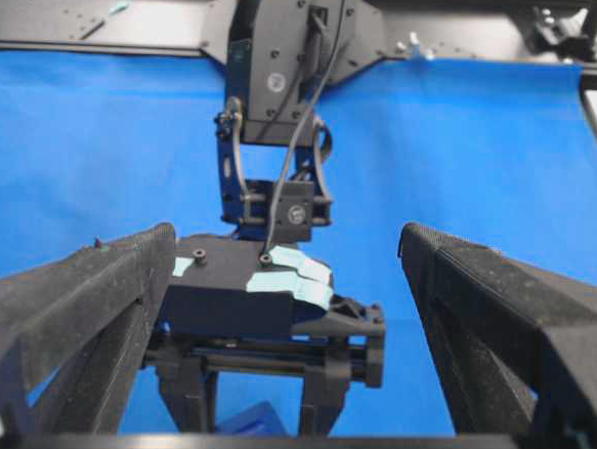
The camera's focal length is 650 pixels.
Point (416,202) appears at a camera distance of 577 mm.
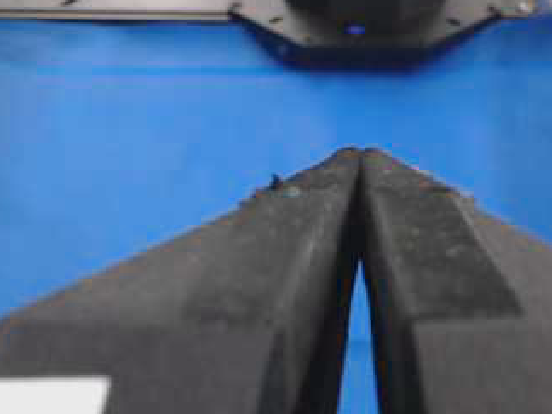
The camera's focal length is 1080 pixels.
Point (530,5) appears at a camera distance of 814 mm.
